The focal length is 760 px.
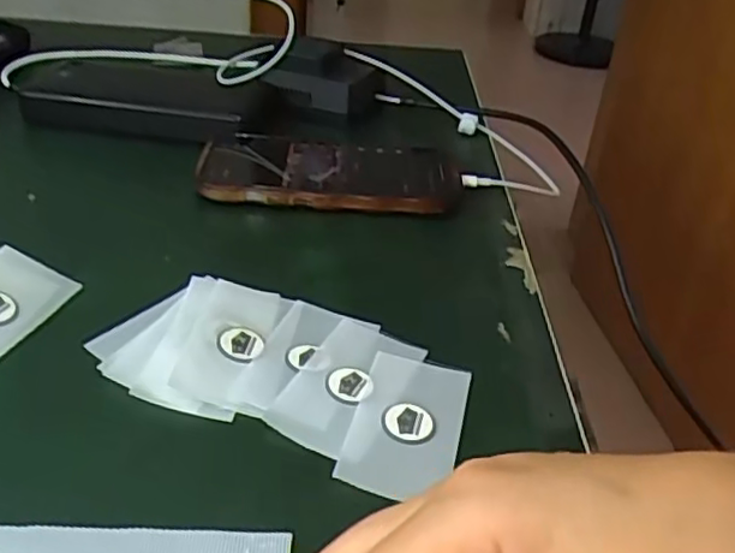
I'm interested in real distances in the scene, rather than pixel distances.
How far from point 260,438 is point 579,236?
4.891 ft

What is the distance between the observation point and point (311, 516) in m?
0.26

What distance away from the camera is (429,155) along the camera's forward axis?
47.2cm

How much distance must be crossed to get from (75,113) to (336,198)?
0.640ft

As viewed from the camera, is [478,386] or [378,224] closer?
[478,386]

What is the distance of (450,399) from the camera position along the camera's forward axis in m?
0.30

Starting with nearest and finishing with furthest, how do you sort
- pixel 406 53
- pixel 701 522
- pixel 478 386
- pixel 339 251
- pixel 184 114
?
pixel 701 522
pixel 478 386
pixel 339 251
pixel 184 114
pixel 406 53

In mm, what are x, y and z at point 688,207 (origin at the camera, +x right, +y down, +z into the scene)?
(507, -109, 1195)

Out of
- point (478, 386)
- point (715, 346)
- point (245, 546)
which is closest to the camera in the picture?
point (245, 546)

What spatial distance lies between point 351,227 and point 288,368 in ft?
0.41

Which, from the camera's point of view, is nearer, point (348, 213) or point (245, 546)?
point (245, 546)

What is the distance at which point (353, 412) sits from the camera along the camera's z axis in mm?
291

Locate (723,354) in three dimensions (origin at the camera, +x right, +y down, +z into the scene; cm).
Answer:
(54.5, 11.8, 115.8)

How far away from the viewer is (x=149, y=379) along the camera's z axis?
290mm

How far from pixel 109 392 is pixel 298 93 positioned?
0.980 ft

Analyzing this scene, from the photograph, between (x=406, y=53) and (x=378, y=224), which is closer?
(x=378, y=224)

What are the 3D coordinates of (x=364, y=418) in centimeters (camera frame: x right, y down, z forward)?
(-0.1, 5.4, 28.9)

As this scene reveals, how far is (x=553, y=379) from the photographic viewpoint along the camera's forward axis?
315 mm

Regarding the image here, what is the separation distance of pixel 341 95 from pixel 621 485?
15.71 inches

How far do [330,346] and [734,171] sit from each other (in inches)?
39.96

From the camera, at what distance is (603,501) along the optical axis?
16.9 cm

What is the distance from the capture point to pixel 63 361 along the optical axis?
306 mm

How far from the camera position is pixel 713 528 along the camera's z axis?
6.44 inches
